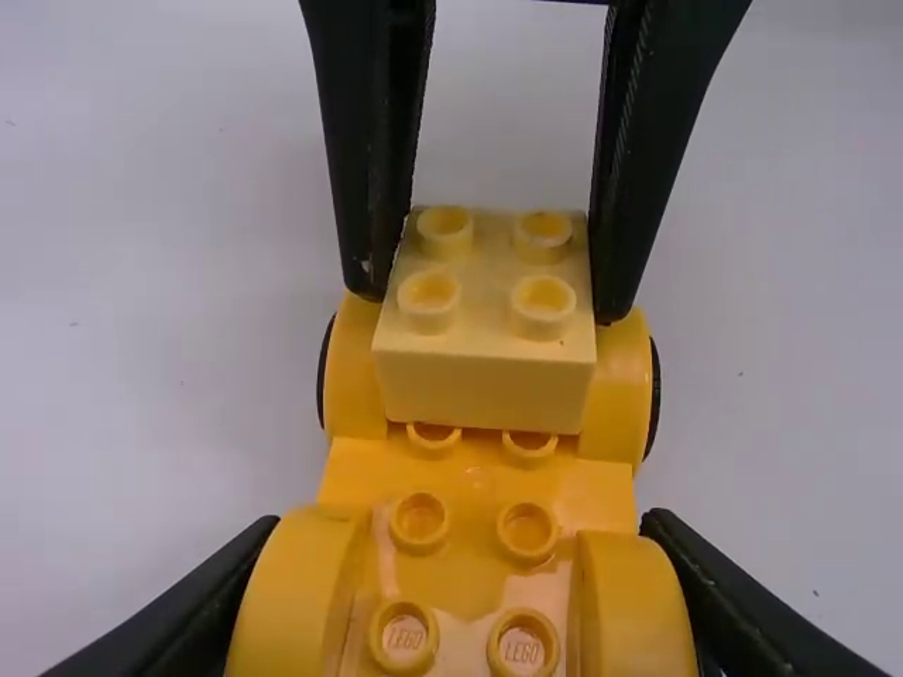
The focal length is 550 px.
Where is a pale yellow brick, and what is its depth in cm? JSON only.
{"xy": [488, 389], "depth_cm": 8.6}
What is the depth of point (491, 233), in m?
0.099
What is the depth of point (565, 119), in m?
0.205
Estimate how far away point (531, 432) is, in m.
0.093
